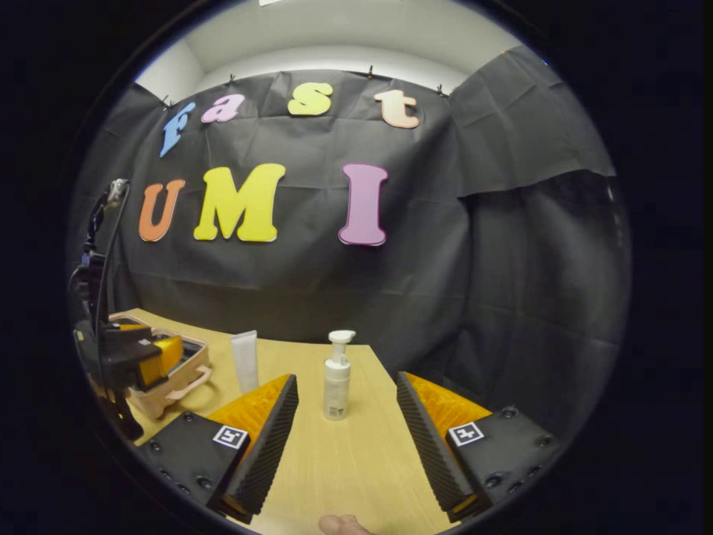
how far away is the surface at (x=198, y=151) from the camera in this shot
(in cm) Use a full sentence.

Judging by eye, the surface at (x=198, y=151) is 78.3 cm from the camera.

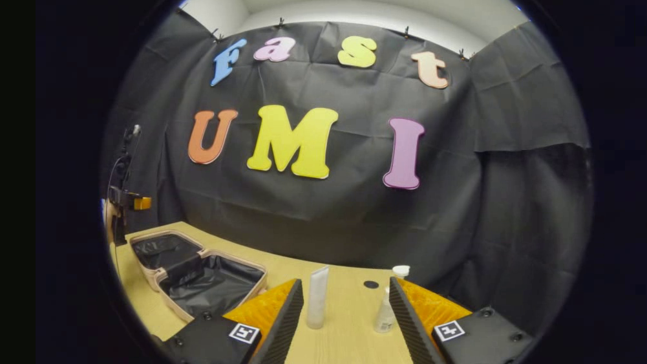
how far away is the surface at (x=430, y=158) from the camera in this shot
(in cm) Use a full sentence.

Judging by eye, the surface at (x=430, y=158) is 85.4 cm from the camera.

